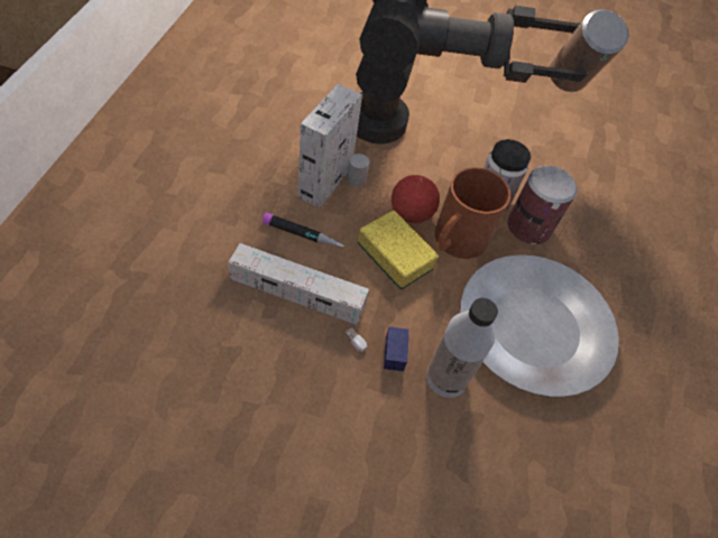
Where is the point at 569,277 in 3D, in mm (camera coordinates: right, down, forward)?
(318, 13, 917)

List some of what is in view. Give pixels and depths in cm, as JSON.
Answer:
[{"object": "box", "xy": [297, 284], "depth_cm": 82.8}, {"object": "plate", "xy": [545, 325], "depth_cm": 88.0}, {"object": "mug", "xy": [468, 221], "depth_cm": 86.6}, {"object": "bottle", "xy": [462, 349], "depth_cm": 69.9}]

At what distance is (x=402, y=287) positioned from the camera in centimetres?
88.7

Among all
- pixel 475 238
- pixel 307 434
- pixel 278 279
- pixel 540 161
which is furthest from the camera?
pixel 540 161

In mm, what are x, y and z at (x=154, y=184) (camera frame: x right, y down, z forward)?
(-321, -133, 952)

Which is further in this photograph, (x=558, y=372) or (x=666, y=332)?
(x=666, y=332)

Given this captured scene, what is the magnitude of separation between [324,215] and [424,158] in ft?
0.72

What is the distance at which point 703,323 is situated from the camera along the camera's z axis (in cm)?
91.8

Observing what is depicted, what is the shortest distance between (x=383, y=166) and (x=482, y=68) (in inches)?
13.95

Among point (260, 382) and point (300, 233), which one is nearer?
point (260, 382)

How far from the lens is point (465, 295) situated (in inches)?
34.40

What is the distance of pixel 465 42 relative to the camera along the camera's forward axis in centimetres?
85.2

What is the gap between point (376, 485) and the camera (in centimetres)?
73.0

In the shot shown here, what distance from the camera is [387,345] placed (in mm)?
805

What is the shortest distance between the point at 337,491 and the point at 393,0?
25.37 inches

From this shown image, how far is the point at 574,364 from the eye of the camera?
0.84 meters

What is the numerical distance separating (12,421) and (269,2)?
0.93 meters

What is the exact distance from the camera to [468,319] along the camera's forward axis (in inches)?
26.96
